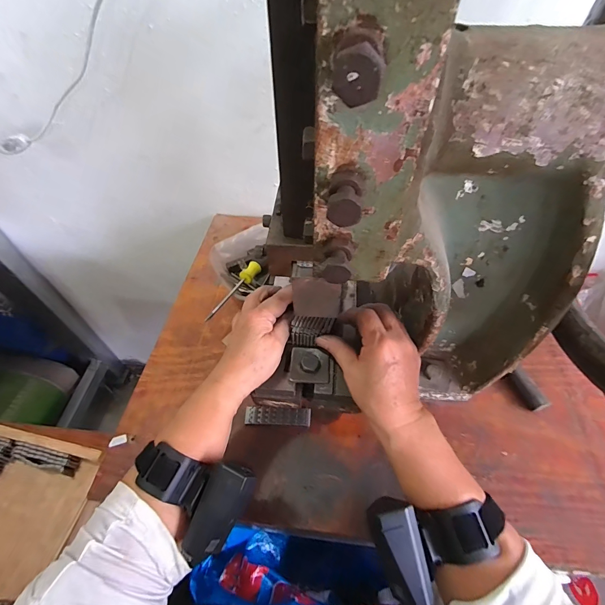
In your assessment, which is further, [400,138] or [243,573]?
[243,573]

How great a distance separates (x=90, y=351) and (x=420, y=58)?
1.272 metres

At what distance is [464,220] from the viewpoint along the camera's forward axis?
279 millimetres

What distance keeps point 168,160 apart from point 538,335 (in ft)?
2.231

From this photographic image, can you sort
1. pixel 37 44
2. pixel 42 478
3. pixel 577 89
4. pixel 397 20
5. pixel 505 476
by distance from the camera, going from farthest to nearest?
pixel 37 44
pixel 42 478
pixel 505 476
pixel 577 89
pixel 397 20

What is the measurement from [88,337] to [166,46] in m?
0.911

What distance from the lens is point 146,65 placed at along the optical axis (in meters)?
0.485

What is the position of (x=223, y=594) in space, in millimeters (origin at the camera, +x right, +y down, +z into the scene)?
(-117, 430, 492)

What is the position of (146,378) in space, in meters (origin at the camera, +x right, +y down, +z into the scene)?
(-0.210, 0.102, 0.449)

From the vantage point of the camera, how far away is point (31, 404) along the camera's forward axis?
3.262 ft

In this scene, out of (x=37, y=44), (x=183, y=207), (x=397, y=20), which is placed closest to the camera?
(x=397, y=20)

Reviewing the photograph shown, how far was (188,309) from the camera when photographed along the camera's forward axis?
1.694ft

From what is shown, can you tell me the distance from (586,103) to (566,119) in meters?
0.011

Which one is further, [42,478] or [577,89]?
[42,478]

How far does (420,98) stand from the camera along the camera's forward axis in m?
0.141

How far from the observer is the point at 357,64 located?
0.111m

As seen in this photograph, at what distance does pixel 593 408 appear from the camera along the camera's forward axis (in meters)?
0.413

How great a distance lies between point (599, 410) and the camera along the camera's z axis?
1.347 feet

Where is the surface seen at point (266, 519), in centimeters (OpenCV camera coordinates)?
(-3.7, 22.7, 34.8)

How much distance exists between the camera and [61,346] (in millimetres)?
1047

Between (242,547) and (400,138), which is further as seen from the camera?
(242,547)

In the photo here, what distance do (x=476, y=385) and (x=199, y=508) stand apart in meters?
0.323

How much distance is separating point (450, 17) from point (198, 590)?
0.690 metres
